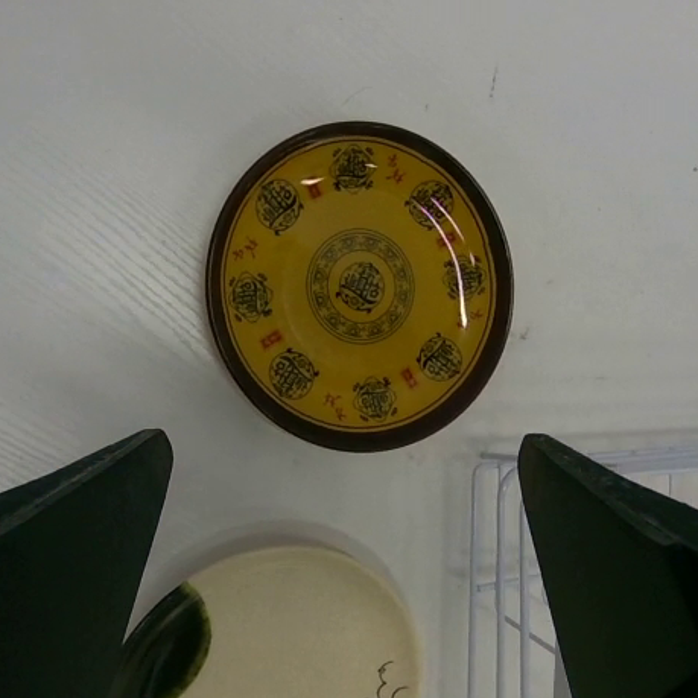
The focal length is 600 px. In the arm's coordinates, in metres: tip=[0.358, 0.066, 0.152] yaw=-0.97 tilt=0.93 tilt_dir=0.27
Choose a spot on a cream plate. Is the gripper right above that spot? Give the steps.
Cream plate: at (274, 647)
Spot straight below the gripper: (242, 405)
Offset right in the picture ≈ 0.014 m
Offset up in the picture ≈ -0.115 m
Picture right, in the arm's axes = (cos(yaw), sin(yaw)) = (cos(-0.97), sin(-0.97)) = (0.565, -0.825)
Picture up, in the arm's axes = (-sin(yaw), cos(yaw)) = (0.825, 0.565)
Move = offset right × picture right + offset up × picture up = 0.014 × (0.565, -0.825) + (-0.115) × (0.825, 0.565) = (-0.087, -0.077) m
Goal = tip + move = (0.358, 0.066) + (-0.087, -0.077) = (0.271, -0.011) m
Distance to move = √((-0.087)² + (-0.077)²) = 0.116 m
Lined up (within 0.02 m)? 0.116 ≥ 0.02, so no
